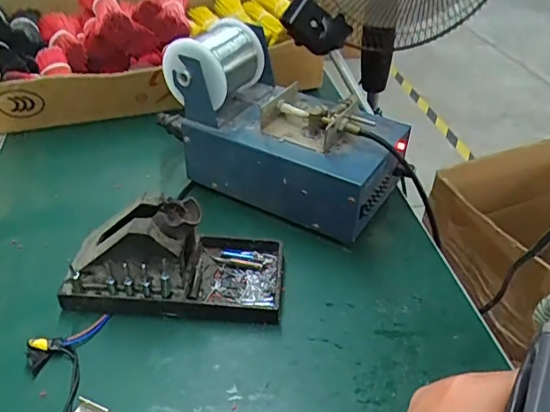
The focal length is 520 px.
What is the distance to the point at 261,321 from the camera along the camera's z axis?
0.38m

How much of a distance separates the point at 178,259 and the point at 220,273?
0.174 ft

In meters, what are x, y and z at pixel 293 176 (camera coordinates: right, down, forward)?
(0.016, -0.026, 0.447)

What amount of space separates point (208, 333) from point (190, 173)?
0.641ft

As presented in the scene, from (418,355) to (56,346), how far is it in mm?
253

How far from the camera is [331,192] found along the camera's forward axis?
1.412 ft

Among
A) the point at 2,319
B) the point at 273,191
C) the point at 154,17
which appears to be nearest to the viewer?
the point at 2,319

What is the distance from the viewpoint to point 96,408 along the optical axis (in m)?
0.32

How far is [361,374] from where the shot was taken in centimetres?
35.2

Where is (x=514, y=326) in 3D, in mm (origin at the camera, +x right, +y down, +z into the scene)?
(364, 184, 785)

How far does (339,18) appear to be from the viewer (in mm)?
491

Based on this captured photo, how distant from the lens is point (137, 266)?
0.37 meters

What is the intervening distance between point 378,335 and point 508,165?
68.6 centimetres

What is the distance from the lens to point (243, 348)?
365 millimetres

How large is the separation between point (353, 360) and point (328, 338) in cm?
2.4

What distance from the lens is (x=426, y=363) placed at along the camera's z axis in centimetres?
35.8

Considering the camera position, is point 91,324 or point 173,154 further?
point 173,154

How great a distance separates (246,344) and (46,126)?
417 millimetres

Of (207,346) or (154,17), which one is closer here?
(207,346)

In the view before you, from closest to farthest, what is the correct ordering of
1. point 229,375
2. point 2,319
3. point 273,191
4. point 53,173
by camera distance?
1. point 229,375
2. point 2,319
3. point 273,191
4. point 53,173

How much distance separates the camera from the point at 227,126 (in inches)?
19.19

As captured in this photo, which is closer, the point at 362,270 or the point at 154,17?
the point at 362,270

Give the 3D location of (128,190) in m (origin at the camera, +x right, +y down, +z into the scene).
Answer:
(-0.149, -0.016, 0.525)
